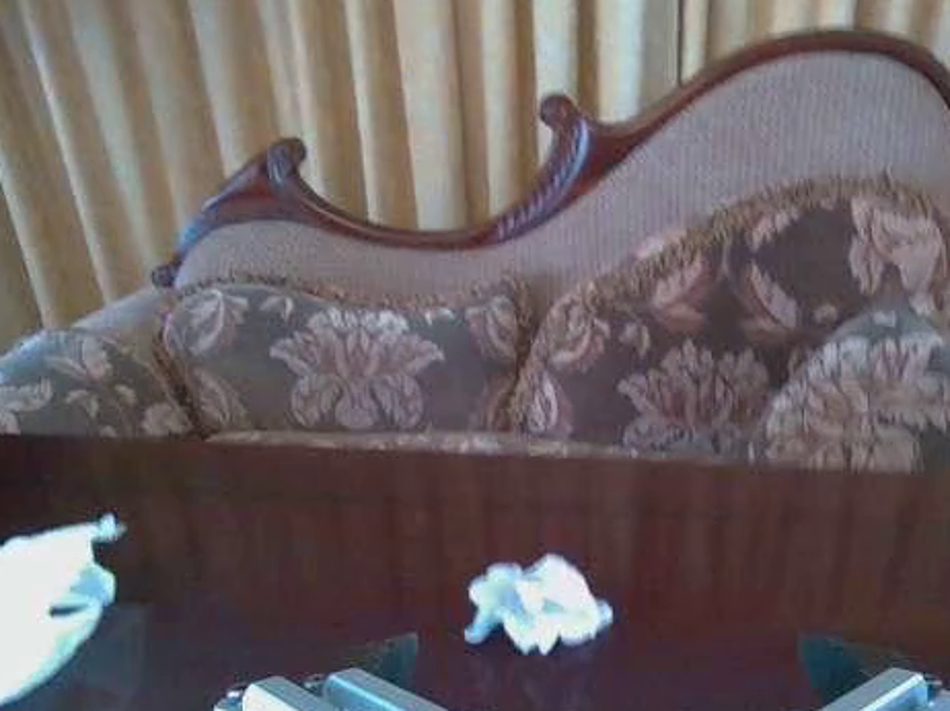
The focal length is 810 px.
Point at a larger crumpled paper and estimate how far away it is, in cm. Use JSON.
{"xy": [15, 609], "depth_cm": 36.0}
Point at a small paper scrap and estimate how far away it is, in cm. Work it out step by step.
Position in the image: (535, 605)
Endpoints: (473, 605), (607, 605)
Size in the image = 607 - 473 = 134 px
Actual size ≈ 6.6 cm
Depth = focal length × actual size / size in the image = 810 × 6.6 / 134 = 39.9 cm
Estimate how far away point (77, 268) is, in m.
2.35
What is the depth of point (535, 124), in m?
2.05
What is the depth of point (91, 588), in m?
0.39
